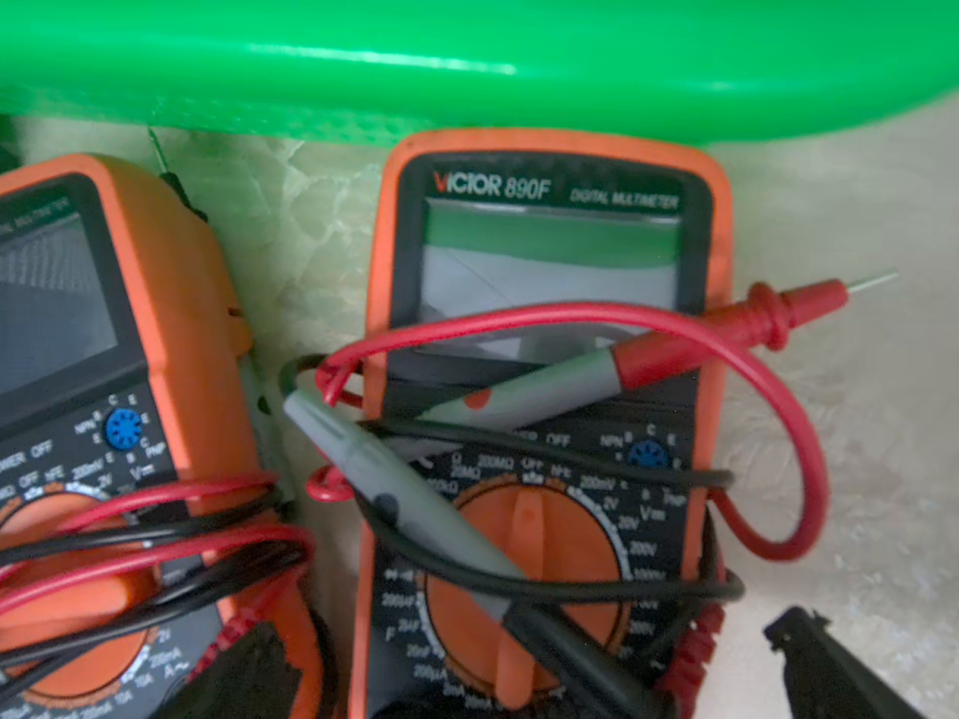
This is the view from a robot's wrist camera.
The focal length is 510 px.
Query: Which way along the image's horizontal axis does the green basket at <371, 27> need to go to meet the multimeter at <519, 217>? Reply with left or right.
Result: right
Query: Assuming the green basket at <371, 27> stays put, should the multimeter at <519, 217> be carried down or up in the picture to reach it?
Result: up
